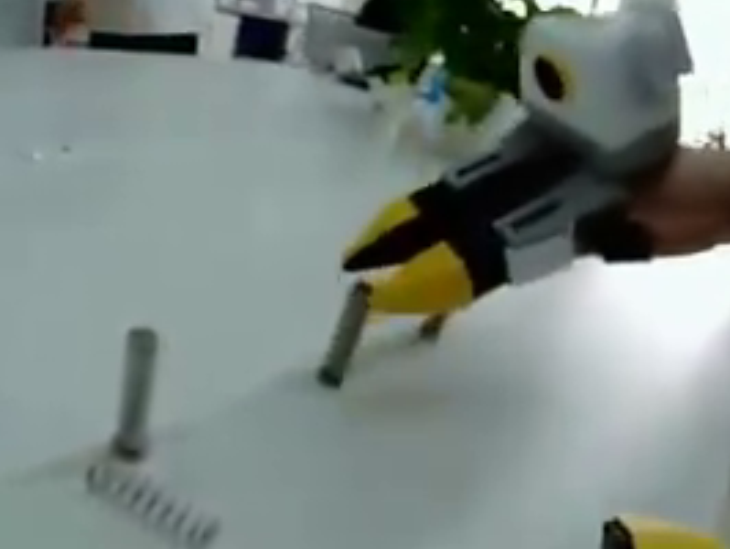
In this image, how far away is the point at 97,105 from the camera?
0.652m

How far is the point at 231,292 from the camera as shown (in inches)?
13.89

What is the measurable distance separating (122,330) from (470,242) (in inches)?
7.13

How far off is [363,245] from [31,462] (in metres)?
0.182

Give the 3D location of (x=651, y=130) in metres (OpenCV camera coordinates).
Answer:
(0.134, -0.064, 0.239)

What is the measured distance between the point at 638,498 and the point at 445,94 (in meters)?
0.714

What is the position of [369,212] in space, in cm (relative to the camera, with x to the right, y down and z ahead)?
(0.4, -6.0, 56.5)

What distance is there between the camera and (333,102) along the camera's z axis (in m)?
1.095

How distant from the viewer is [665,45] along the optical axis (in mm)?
210

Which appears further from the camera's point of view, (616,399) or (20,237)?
(616,399)

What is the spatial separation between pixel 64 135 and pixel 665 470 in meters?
0.598

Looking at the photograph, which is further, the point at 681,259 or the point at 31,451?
the point at 681,259

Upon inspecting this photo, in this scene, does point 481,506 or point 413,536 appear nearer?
point 413,536

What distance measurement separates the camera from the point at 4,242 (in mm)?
317

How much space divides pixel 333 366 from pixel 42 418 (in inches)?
5.76

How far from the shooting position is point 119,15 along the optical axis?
48.62 inches

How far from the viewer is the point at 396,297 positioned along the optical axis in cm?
26.5

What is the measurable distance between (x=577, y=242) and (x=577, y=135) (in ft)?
0.162

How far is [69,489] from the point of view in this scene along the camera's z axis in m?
0.186

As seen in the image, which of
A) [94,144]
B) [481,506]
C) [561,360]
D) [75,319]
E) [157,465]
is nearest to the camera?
[157,465]

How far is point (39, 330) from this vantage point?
0.846 feet

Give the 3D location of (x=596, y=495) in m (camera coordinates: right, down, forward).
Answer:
(0.125, 0.116, 0.275)

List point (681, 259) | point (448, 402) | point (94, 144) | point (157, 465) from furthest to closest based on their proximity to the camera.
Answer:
point (681, 259), point (94, 144), point (448, 402), point (157, 465)
